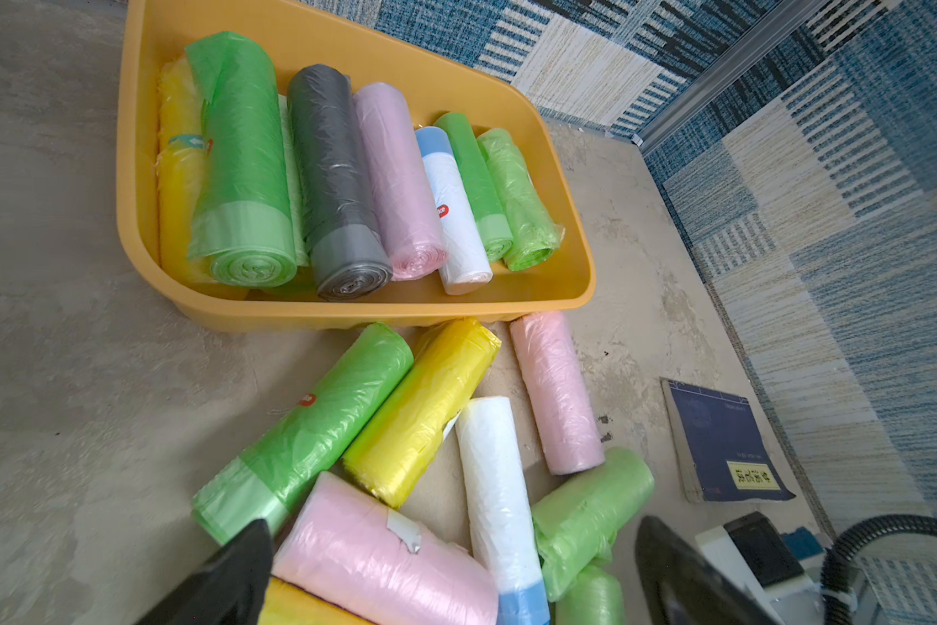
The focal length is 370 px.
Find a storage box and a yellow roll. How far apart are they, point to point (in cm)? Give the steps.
Storage box: pixel (302, 35), depth ≈ 29.5 cm
Yellow roll: pixel (387, 459), depth ≈ 22.6 cm
Difference across the image ≈ 30.3 cm
Depth difference = 29.5 - 22.6 = 6.9 cm
Straight-line distance = √(difference across the image² + depth difference²) = √(30.3² + 6.9²) = 31.1 cm
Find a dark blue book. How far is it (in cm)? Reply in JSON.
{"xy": [725, 466], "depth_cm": 44.3}
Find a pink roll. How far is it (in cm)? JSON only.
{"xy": [361, 556], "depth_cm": 19.5}
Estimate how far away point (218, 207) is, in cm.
19.4
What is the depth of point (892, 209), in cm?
47.9
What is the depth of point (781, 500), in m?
0.454
